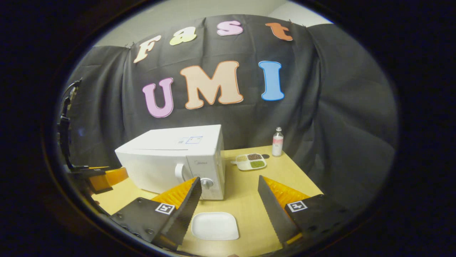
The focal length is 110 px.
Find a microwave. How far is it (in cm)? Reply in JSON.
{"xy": [171, 160], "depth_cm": 30.1}
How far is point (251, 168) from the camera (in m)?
0.57
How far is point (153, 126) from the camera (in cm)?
75.9
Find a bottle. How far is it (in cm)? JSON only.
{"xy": [277, 141], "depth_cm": 63.0}
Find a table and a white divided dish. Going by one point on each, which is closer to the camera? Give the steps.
Table: pixel (292, 171), depth ≈ 49.0 cm
White divided dish: pixel (250, 161), depth ≈ 62.7 cm
Comparison: 49.0 < 62.7
Closer: table
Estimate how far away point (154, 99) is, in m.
0.69
